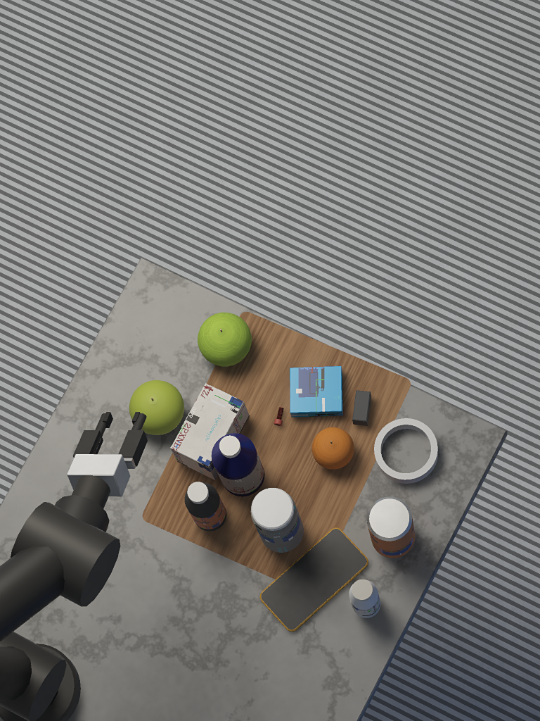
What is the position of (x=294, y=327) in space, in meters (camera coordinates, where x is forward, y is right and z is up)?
(4.291, 0.049, 0.066)

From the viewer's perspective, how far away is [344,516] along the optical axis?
3270 mm

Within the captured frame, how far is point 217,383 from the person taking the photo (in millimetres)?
3354

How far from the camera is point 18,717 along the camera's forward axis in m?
3.193

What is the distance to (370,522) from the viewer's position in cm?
313.9

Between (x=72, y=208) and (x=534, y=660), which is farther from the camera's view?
(x=72, y=208)

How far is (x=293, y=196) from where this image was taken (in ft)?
14.355

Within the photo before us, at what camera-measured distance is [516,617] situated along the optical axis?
407.3 centimetres

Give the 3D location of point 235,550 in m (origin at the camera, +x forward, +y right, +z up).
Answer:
(3.271, -0.052, -0.287)

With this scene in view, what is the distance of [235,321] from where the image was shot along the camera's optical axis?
3.309 m

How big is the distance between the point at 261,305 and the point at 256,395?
38.73 inches

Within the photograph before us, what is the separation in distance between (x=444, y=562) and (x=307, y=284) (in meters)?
0.623

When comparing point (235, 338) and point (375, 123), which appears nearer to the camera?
point (235, 338)

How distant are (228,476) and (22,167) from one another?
146.3 cm

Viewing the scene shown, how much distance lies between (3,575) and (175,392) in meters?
0.629

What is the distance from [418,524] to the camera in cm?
325.6

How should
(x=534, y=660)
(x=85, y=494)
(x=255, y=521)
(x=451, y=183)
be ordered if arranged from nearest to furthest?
1. (x=85, y=494)
2. (x=255, y=521)
3. (x=534, y=660)
4. (x=451, y=183)
